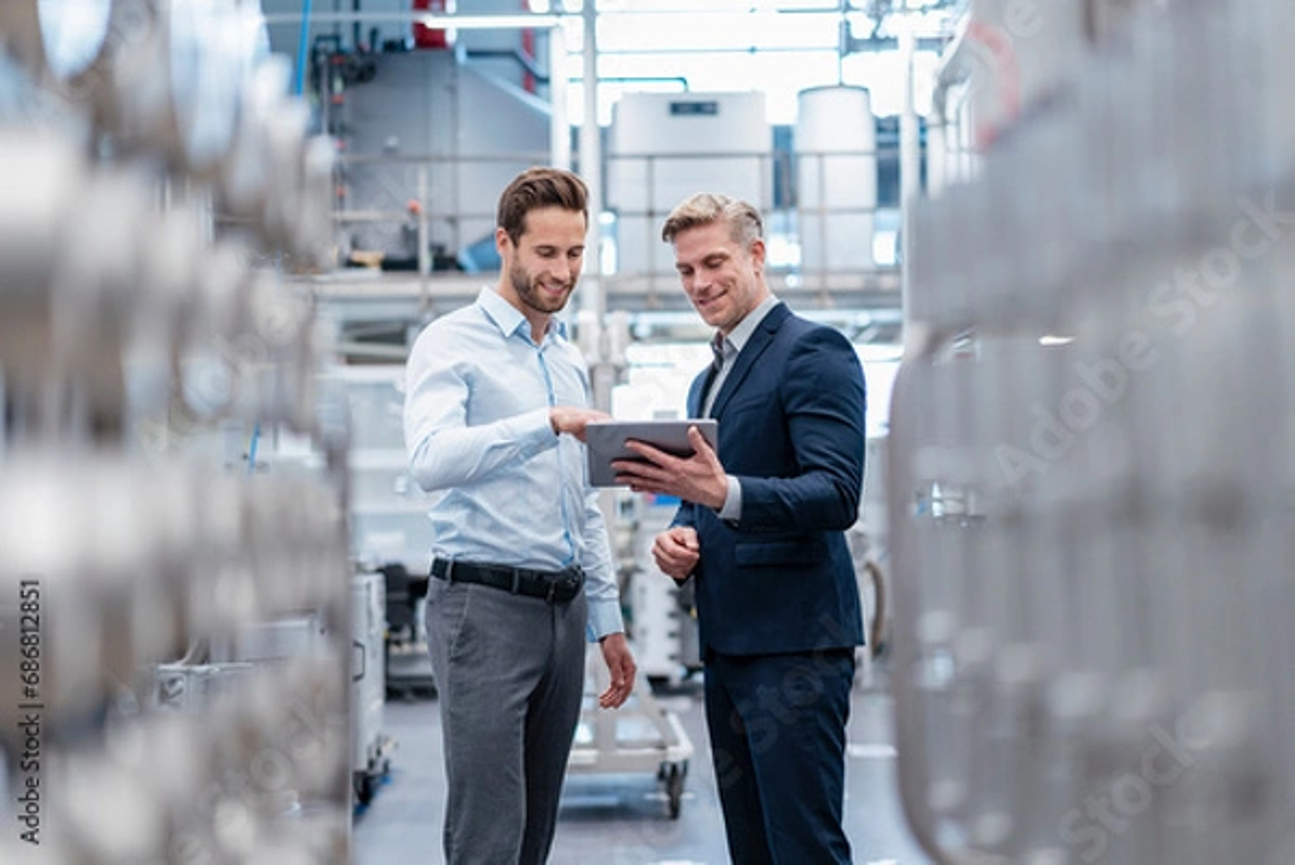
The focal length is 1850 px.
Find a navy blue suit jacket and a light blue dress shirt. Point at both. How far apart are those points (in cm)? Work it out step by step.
Navy blue suit jacket: at (782, 495), depth: about 355.5 cm
Light blue dress shirt: at (508, 449), depth: about 356.8 cm
Offset in the image plane: about 53.6 cm
Depth offset = 356.8 - 355.5 = 1.3 cm
Total distance = sqrt(offset in the image plane^2 + depth offset^2) = sqrt(53.6^2 + 1.3^2) = 53.6 cm
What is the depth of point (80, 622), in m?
1.833
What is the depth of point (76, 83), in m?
1.866
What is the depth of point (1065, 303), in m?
2.627
